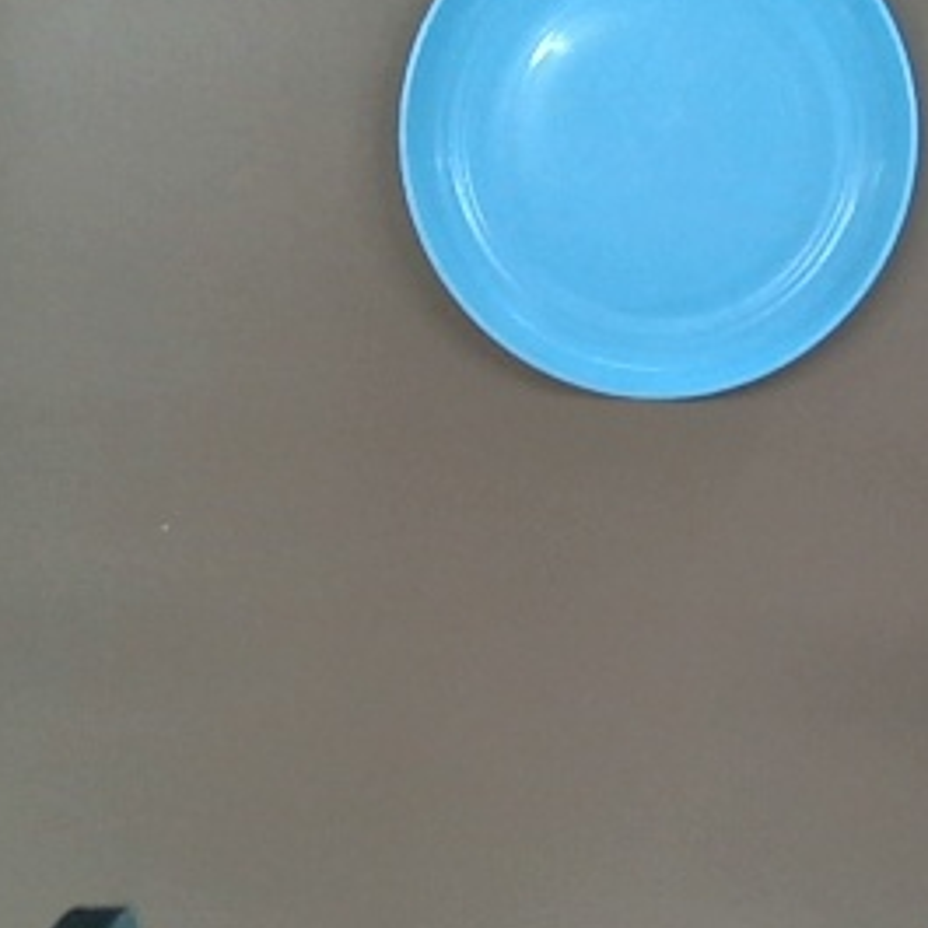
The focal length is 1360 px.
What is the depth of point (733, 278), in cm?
54.7
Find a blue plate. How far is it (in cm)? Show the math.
Pixel: (656, 145)
Edge pixels: (400, 134), (915, 134)
Apparent size = 915 - 400 = 515 px
Actual size ≈ 20.0 cm
Distance from the camera = focal length * actual size / apparent size = 1360 * 20.0 / 515 = 52.8 cm
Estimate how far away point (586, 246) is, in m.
0.547
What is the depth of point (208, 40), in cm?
54.0
